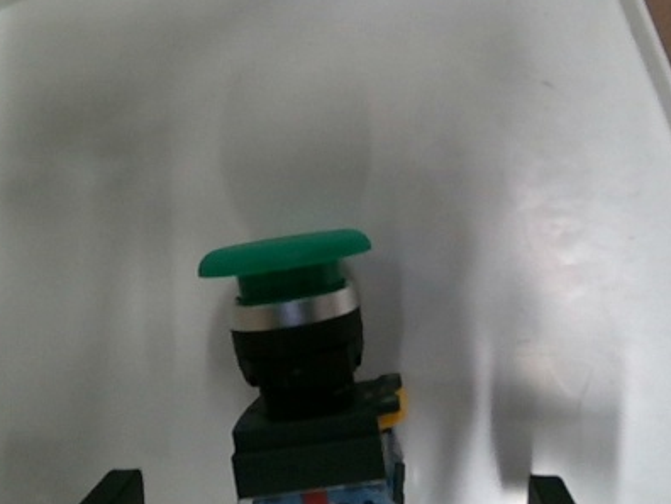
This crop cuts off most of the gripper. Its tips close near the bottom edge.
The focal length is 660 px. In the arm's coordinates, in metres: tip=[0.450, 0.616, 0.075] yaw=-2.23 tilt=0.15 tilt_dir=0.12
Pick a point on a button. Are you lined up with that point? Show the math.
Button: at (302, 403)
Where the gripper would land: (342, 491)
Error right in the picture ≈ -0.004 m
Error up in the picture ≈ 0.028 m
Picture right, in the arm's axes = (cos(yaw), sin(yaw)) = (cos(-2.23), sin(-2.23)) = (-0.612, -0.790)
Picture up, in the arm's axes = (-sin(yaw), cos(yaw)) = (0.790, -0.612)
Move = error right * picture right + error up * picture up = -0.004 * (-0.612, -0.790) + 0.028 * (0.790, -0.612) = (0.025, -0.014) m
Goal = tip + move = (0.450, 0.616) + (0.025, -0.014) = (0.475, 0.602) m
Length of the move = sqrt(0.025^2 + (-0.014)^2) = 0.029 m
Lined up (within 0.02 m)? 0.029 >= 0.02, so no
